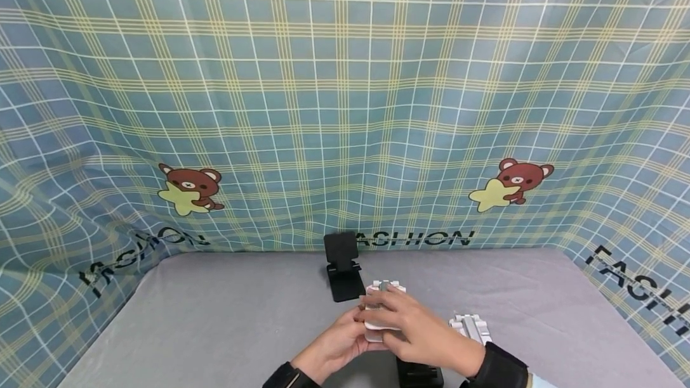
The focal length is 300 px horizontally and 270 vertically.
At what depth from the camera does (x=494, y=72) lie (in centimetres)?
43.9

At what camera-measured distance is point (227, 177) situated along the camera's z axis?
0.558 metres

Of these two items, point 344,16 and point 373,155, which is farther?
point 373,155

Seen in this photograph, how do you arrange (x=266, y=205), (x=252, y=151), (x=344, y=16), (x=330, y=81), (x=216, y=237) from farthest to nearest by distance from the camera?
(x=216, y=237)
(x=266, y=205)
(x=252, y=151)
(x=330, y=81)
(x=344, y=16)

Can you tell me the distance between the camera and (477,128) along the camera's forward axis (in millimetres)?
494

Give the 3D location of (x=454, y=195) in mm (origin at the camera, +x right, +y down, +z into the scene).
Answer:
(226, 3, 601)

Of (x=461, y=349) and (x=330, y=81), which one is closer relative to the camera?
(x=461, y=349)

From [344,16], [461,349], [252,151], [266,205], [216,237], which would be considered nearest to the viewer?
[461,349]

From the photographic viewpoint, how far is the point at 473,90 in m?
0.459

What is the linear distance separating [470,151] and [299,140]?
30.6 cm

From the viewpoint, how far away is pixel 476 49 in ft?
1.435

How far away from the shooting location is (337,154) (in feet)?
1.778

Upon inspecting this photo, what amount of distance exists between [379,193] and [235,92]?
1.048 ft

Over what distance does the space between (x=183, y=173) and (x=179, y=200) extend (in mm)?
87

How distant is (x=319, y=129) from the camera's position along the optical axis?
1.644 feet

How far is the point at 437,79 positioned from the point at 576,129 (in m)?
0.268

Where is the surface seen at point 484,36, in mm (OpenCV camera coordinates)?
(202, -254, 426)

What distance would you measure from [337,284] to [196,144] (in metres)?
0.418

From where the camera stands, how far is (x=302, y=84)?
0.451 m

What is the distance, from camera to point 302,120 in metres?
0.488

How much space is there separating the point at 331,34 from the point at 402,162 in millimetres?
260

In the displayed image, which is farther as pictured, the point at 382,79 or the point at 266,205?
the point at 266,205

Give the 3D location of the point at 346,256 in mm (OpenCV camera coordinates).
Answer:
(3, 149, 635)
